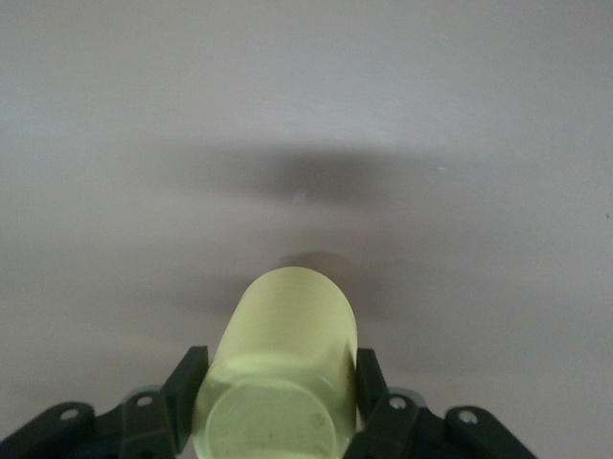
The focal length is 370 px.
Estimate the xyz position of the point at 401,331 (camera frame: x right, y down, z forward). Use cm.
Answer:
(6.5, 7.0, 25.8)

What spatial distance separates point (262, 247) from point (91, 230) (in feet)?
0.399

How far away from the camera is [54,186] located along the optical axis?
0.253m

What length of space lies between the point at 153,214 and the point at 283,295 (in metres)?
0.136

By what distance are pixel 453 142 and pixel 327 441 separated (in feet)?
0.610

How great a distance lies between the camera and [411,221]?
0.794ft

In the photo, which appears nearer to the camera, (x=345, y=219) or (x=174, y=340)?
(x=345, y=219)

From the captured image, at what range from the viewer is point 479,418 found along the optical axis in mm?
103

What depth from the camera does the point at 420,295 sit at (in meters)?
0.251

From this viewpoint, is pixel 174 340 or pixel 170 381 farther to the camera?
pixel 174 340

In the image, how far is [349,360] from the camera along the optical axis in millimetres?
143

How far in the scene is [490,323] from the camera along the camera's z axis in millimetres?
253

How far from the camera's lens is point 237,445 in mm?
120

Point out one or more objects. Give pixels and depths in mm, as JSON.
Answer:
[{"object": "yellow cup", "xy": [283, 367], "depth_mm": 119}]

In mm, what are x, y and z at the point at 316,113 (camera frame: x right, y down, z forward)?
(5, -74, 232)

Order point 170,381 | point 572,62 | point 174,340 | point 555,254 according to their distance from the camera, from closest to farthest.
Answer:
point 170,381
point 572,62
point 555,254
point 174,340

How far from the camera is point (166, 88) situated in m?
0.235

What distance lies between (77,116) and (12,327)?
0.169 metres
